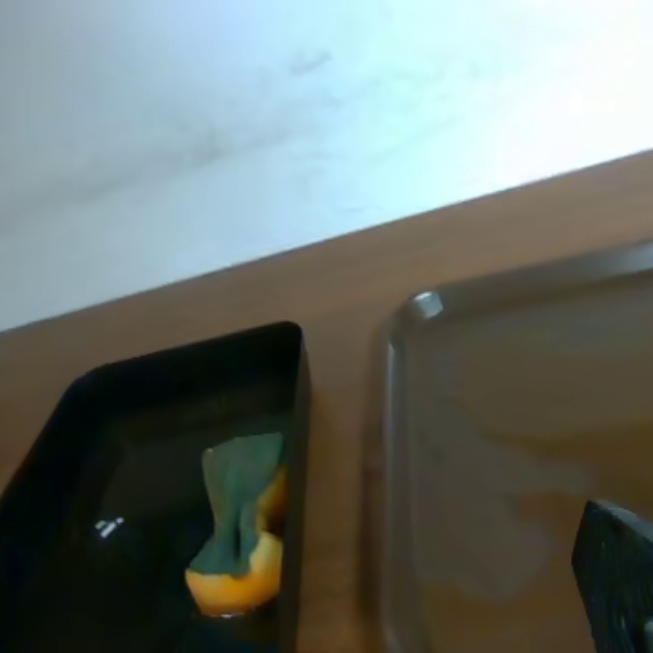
Input: Forward distance along the tool axis, fingertips to the tray @ <637, 374>? (in cm) Answer in a sentence.
Output: Projected onto the approach axis, the distance from the fingertips to the tray @ <637, 374> comes to 20.4 centimeters.
Input: How far do I need to slide sideways to line up with the tray @ <637, 374>? (in cm) Answer in a sentence.
Output: The side-to-side move that centers the gripper on the tray @ <637, 374> is 18.9 centimeters to the right.
